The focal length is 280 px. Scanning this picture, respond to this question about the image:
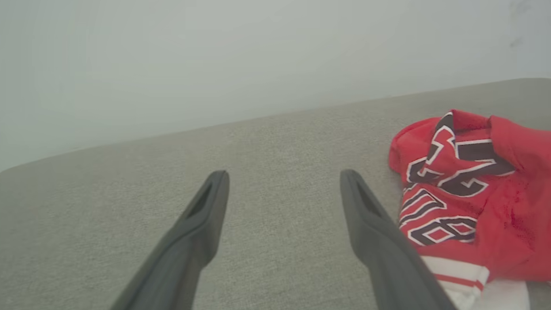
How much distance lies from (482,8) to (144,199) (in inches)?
30.88

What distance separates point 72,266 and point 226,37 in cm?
46.0

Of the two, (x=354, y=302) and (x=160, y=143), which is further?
(x=160, y=143)

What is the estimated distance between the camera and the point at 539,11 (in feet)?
2.056

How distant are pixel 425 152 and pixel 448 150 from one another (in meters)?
0.026

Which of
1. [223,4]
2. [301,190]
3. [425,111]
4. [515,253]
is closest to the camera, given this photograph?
[515,253]

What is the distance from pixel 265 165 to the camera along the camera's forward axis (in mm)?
344

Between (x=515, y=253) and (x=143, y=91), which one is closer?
(x=515, y=253)

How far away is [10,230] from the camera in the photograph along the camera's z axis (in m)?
0.305

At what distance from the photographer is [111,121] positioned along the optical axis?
2.036ft

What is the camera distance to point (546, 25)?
649 mm

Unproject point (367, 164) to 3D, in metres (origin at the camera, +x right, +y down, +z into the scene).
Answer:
(0.107, 0.011, 0.325)

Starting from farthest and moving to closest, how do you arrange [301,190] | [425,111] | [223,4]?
[223,4], [425,111], [301,190]

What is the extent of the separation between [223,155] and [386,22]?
1.556 feet

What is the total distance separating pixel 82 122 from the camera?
61.1 centimetres

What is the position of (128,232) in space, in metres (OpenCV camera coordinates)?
(-0.144, 0.076, 0.280)

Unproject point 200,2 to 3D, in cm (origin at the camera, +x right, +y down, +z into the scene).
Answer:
(-13.7, -28.0, 52.3)

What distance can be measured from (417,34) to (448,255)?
1.937 ft

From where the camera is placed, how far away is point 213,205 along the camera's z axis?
0.281ft

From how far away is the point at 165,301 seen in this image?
0.204 feet

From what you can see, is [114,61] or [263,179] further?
[114,61]

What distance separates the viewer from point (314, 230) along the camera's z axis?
25.6cm

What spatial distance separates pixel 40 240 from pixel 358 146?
1.187ft
